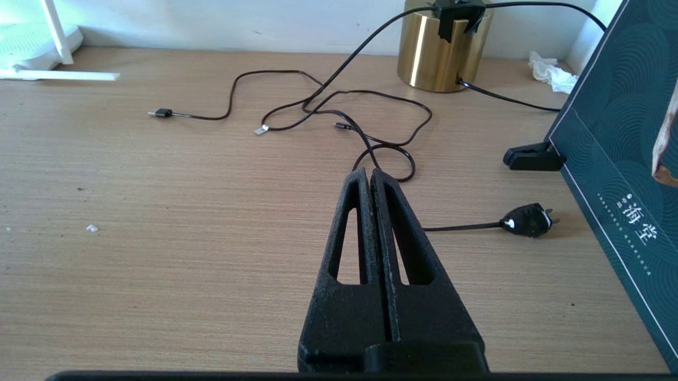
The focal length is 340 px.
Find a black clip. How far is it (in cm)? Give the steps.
Pixel: (532, 158)
Endpoints: (503, 156), (562, 156)
Size in the image = 562 − 503 = 59 px
Real size ≈ 7.4 cm
Distance from the camera = focal length × real size ÷ size in the image = 340 × 7.4 ÷ 59 = 42.6 cm
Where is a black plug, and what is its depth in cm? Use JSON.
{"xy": [527, 220], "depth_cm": 34.5}
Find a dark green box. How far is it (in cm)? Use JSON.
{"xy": [625, 158], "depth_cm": 31.9}
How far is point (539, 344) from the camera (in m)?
0.27
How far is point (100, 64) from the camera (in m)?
0.55
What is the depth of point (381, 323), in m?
0.07
